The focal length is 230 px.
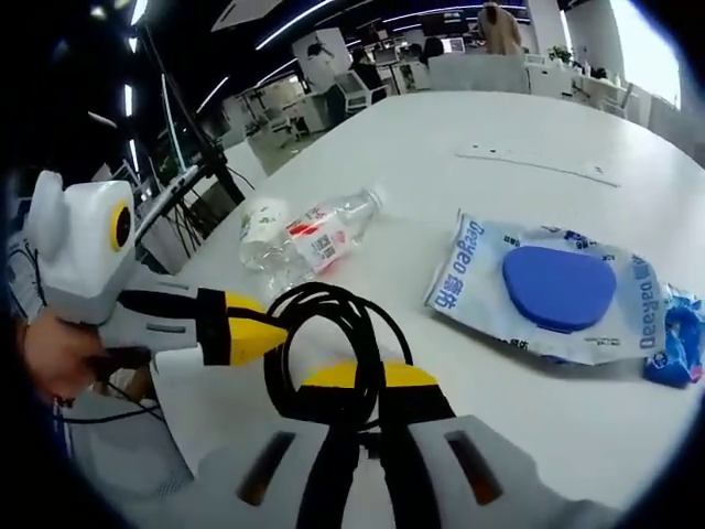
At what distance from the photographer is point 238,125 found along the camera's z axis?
3891 millimetres

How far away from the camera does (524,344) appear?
120mm

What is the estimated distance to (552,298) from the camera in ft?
0.428

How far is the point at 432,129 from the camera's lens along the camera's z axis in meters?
0.441

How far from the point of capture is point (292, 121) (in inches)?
149.57

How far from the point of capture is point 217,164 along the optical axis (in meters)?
0.507

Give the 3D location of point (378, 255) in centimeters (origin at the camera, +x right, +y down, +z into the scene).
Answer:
(1.4, -0.2, 24.3)

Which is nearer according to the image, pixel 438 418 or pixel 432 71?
pixel 438 418

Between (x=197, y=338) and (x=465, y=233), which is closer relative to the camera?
(x=197, y=338)

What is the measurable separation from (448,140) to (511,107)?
0.326 metres

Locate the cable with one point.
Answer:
(322, 293)

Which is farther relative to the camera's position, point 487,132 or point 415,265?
point 487,132

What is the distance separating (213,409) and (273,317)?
152mm

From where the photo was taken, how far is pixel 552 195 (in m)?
0.214

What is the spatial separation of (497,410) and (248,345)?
168 mm

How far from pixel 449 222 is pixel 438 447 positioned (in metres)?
0.229

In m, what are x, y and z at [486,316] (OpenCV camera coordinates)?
(0.089, 0.044, 0.150)

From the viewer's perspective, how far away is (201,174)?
46.7 cm
